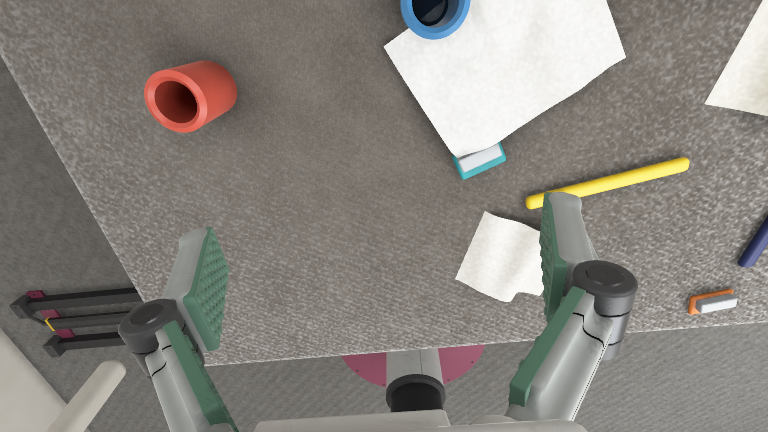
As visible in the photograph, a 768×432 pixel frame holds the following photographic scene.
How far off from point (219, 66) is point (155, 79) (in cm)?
6.2

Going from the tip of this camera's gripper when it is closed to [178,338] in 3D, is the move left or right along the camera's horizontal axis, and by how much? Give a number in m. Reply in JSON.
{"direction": "left", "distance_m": 0.053}

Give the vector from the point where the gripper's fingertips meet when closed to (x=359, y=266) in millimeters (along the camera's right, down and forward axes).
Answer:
(-24, 49, 247)

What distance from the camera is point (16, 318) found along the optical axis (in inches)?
57.61

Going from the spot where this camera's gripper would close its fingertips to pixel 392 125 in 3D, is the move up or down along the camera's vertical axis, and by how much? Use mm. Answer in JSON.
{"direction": "up", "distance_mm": 90}

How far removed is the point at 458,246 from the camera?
39.2 cm

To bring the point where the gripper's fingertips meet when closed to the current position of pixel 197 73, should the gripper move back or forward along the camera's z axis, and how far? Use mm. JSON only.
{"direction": "forward", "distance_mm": 107}

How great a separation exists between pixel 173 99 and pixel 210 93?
39 mm

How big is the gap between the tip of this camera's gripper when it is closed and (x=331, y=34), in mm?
209

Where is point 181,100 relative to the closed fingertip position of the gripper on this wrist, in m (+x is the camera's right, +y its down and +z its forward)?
(-0.161, -0.101, 0.135)

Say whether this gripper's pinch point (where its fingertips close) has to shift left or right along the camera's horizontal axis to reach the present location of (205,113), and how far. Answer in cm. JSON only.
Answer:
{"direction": "left", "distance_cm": 12.7}

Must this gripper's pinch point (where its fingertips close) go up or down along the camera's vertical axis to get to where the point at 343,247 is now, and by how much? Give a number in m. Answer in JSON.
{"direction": "down", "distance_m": 0.027}

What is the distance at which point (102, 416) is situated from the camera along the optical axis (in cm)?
178.0

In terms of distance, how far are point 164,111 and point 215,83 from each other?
4.2 centimetres

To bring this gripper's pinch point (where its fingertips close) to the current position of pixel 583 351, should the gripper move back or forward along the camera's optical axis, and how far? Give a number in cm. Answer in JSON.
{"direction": "back", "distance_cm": 7.0}

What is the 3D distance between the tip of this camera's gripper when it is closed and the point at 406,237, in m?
0.231

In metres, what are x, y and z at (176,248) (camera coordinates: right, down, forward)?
(-0.226, 0.035, 0.395)

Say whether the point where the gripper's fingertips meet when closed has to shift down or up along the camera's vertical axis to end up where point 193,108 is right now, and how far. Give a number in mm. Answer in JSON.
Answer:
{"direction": "up", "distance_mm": 97}

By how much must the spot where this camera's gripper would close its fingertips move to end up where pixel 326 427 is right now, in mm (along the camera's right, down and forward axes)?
(-7, 29, -95)

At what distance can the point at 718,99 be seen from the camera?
1.036ft
